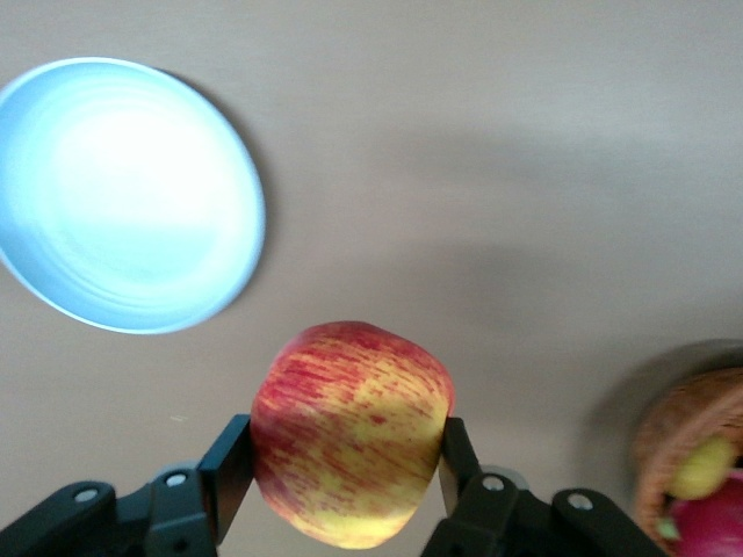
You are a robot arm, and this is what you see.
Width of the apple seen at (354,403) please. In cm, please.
6.0
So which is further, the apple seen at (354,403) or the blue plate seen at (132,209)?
blue plate
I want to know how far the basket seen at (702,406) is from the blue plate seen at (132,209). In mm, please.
496
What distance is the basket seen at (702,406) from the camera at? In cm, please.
38.2
